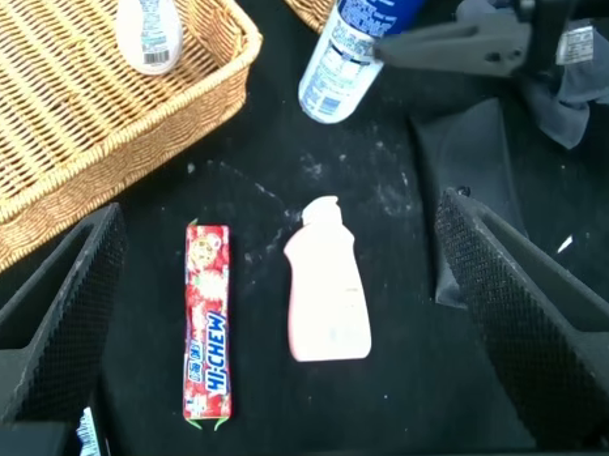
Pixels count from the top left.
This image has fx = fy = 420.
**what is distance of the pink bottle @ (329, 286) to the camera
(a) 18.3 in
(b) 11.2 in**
b

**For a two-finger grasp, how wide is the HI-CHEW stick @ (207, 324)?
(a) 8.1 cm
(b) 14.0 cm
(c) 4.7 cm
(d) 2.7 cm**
d

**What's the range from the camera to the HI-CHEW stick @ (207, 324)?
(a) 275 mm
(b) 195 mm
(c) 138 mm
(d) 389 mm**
a

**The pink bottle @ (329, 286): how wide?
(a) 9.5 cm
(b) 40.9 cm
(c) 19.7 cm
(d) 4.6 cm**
d

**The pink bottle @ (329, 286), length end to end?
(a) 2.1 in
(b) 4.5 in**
b

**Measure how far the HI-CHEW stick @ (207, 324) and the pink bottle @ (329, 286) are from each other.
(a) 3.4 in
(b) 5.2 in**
a

